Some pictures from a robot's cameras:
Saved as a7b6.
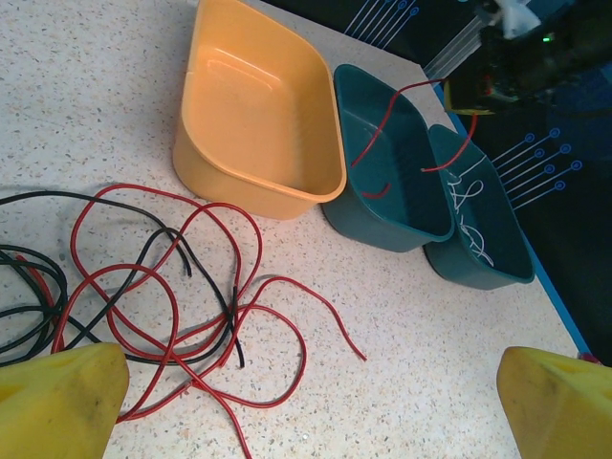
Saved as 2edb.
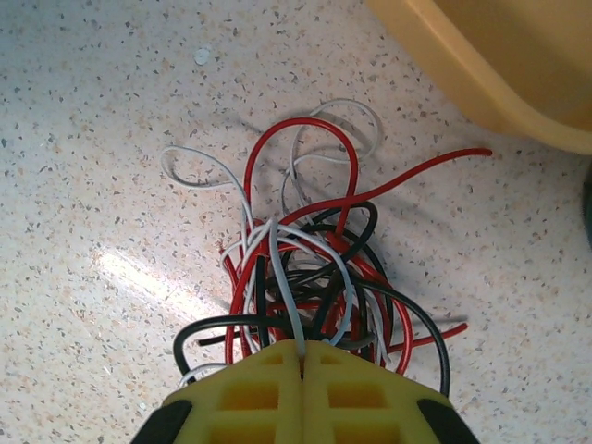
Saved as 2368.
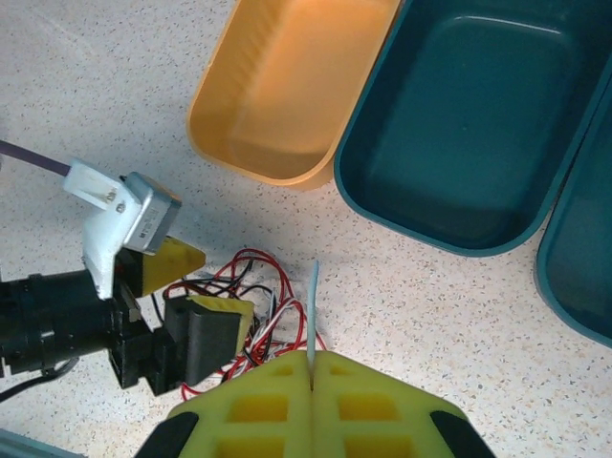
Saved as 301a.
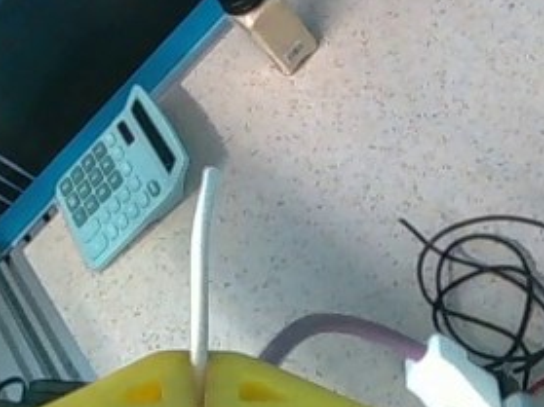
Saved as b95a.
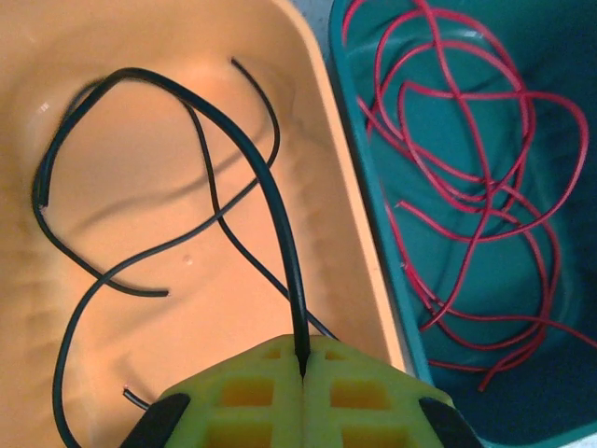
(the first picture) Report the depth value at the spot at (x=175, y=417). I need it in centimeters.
24.6
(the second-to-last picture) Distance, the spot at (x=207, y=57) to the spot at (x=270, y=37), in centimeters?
12.0
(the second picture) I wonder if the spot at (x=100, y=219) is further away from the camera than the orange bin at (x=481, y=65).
Yes
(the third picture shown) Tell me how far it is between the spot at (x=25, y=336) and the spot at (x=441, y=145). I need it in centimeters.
35.0
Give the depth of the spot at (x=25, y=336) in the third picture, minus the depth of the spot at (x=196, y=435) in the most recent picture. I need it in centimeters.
15.8
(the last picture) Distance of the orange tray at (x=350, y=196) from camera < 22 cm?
Yes
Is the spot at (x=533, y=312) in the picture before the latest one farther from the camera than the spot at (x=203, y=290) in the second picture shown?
Yes
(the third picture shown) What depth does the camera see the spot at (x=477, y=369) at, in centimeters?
31.4
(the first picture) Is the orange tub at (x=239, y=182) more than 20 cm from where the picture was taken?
Yes
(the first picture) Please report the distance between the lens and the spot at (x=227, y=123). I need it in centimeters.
39.9
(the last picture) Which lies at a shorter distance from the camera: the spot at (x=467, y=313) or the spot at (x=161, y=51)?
spot at (x=161, y=51)
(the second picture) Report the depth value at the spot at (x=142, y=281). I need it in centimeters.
19.4
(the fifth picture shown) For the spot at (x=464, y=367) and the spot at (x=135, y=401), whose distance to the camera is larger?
spot at (x=464, y=367)
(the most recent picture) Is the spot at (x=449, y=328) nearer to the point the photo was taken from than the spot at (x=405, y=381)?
No
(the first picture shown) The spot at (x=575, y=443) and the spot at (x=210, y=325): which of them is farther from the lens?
spot at (x=210, y=325)
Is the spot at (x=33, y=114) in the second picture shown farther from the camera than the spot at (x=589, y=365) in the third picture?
No
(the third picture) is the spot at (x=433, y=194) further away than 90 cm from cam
No
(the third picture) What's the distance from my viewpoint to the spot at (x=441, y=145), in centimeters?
35.1
